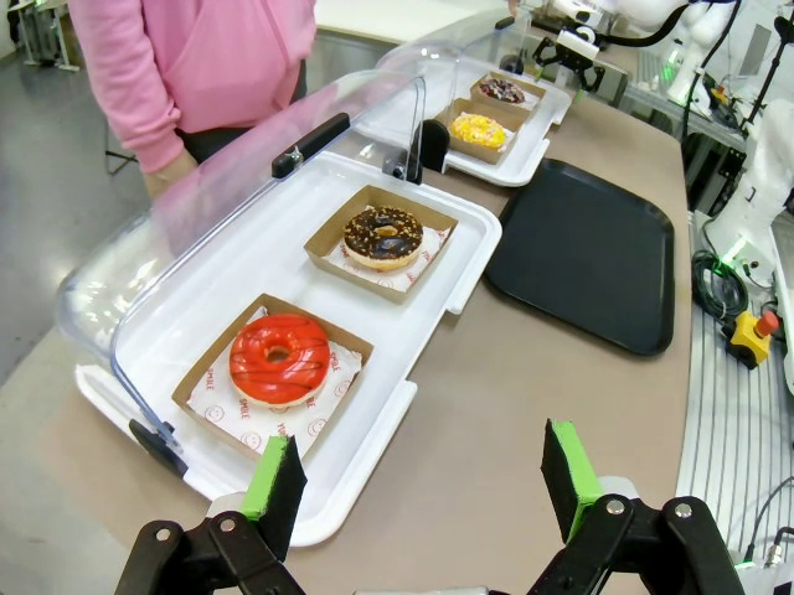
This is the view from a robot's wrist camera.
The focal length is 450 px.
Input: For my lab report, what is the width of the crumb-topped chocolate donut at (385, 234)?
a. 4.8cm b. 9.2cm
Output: b
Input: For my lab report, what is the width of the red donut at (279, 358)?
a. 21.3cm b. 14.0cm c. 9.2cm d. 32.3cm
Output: c
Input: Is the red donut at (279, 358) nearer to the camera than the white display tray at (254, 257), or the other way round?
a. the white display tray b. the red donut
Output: b
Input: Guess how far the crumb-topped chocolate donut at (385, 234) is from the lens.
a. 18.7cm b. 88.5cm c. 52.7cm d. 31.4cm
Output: c
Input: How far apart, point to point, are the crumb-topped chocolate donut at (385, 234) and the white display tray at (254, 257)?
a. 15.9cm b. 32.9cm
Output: a
